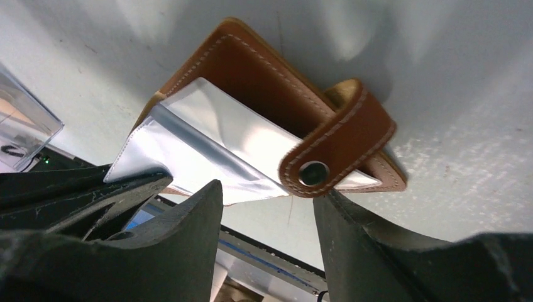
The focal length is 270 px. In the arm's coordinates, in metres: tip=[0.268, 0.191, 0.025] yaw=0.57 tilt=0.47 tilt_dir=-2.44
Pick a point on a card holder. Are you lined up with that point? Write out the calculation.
Card holder: at (341, 122)
Going straight down, the gripper lands at: (267, 183)
Gap right in the image ≈ 0.028 m
Gap up in the image ≈ 0.068 m
Image right, in the arm's axes = (cos(yaw), sin(yaw)) = (cos(0.57), sin(0.57)) = (0.842, 0.540)
Image up, in the arm's axes = (-sin(yaw), cos(yaw)) = (-0.540, 0.842)
Move = gap right × image right + gap up × image up = 0.028 × (0.842, 0.540) + 0.068 × (-0.540, 0.842) = (-0.013, 0.072) m
Target = tip + move = (0.268, 0.191) + (-0.013, 0.072) = (0.255, 0.263) m
Distance to move = √((-0.013)² + 0.072²) = 0.073 m
Lined up (within 0.02 m)? 0.073 ≥ 0.02, so no
